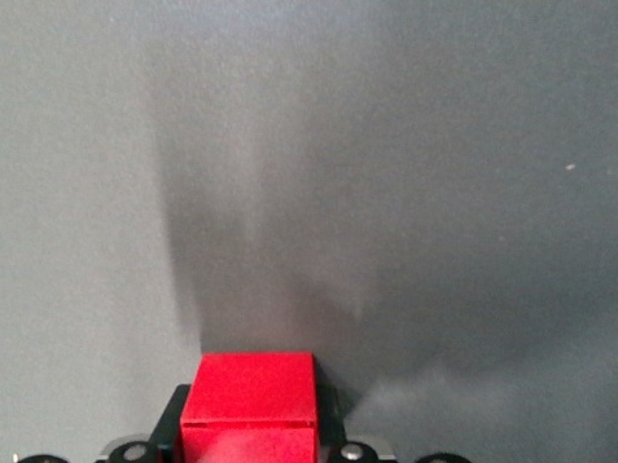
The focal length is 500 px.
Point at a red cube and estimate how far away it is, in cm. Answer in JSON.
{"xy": [250, 414], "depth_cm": 12.6}
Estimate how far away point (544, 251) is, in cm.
14.2
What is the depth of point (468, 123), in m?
0.138
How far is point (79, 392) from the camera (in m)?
0.179
